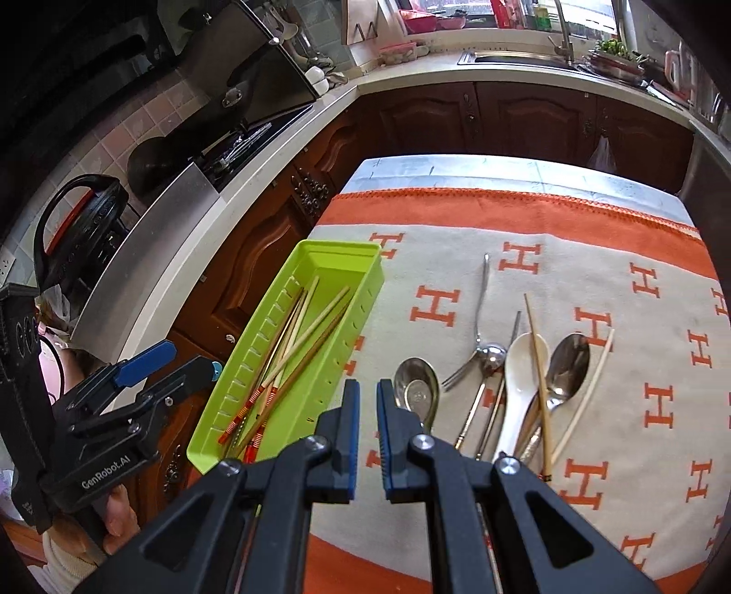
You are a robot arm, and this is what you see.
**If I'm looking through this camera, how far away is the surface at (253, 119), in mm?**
769 millimetres

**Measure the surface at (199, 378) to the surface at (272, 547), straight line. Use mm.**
130 millimetres

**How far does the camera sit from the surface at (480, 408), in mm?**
219 millimetres

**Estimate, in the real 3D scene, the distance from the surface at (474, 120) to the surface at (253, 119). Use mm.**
753 millimetres

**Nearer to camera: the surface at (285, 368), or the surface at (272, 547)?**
the surface at (272, 547)

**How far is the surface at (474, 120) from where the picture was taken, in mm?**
623 millimetres

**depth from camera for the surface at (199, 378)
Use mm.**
142 millimetres

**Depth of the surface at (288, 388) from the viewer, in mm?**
286 millimetres

